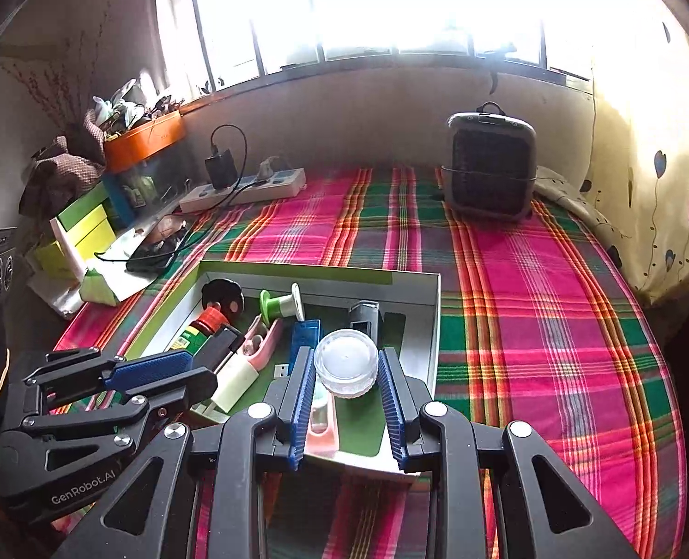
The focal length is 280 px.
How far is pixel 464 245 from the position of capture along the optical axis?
29.3 centimetres

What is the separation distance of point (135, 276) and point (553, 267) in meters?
0.523

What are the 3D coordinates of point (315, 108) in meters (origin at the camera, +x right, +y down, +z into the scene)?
(-0.056, -0.336, 0.484)

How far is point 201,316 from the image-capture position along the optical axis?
0.218 metres

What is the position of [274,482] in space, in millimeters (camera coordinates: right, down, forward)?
(-44, 127, 141)

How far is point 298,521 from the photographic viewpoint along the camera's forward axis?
4.73 inches

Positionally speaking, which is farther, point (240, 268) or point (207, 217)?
point (207, 217)

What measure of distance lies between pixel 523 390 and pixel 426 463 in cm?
14.5

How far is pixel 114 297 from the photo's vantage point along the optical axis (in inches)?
11.54

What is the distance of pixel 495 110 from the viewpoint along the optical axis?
377 mm

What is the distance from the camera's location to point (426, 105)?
425 mm

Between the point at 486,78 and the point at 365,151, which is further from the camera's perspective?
the point at 365,151

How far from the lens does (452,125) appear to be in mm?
284

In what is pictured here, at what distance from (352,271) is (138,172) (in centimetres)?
59.1

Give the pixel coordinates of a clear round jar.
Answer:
(346, 361)

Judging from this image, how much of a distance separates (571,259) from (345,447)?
1.010ft

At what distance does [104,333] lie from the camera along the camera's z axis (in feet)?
0.865

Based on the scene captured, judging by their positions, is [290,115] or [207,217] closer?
[207,217]
